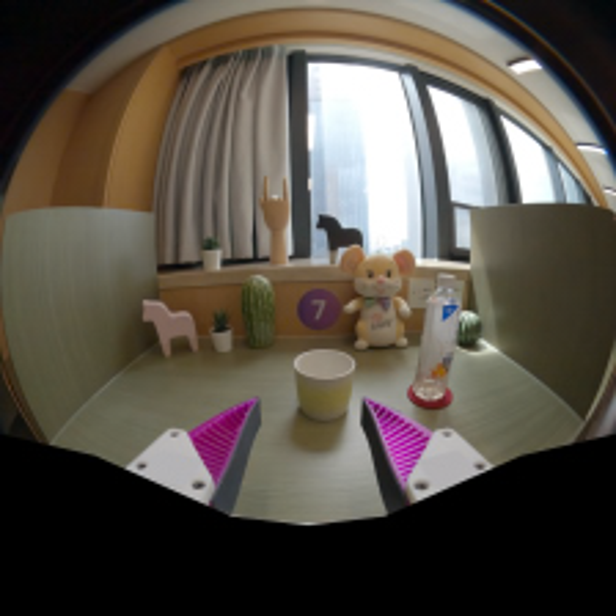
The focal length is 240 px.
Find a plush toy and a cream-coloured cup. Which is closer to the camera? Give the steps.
Plush toy: at (378, 281), depth ≈ 54.4 cm
Cream-coloured cup: at (323, 380), depth ≈ 31.8 cm
Depths: 31.8 < 54.4
Answer: cream-coloured cup
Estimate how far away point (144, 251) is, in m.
0.568
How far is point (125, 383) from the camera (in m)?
0.409
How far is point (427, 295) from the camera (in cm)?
65.2
